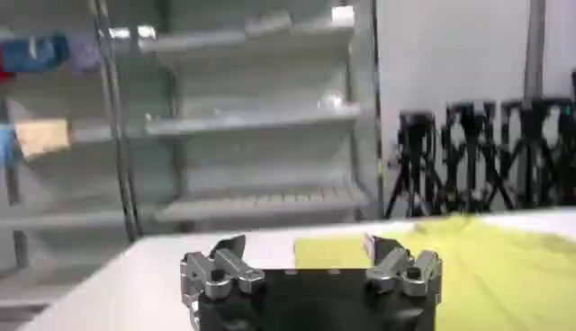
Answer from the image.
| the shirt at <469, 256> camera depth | 0.48m |
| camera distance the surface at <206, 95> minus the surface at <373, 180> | 0.42m |
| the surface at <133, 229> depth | 1.15m |
